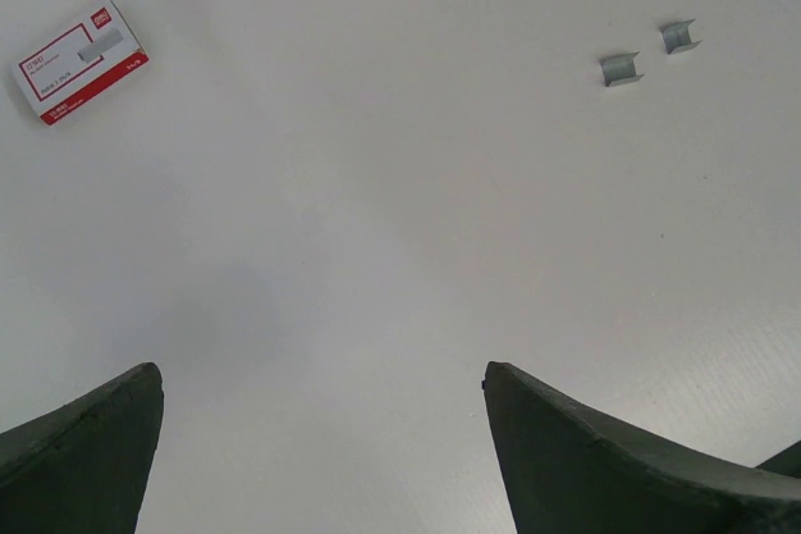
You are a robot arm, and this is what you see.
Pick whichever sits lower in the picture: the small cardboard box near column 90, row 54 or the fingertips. the fingertips
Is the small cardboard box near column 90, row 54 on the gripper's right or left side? left
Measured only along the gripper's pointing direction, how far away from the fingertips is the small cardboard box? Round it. 0.22 m
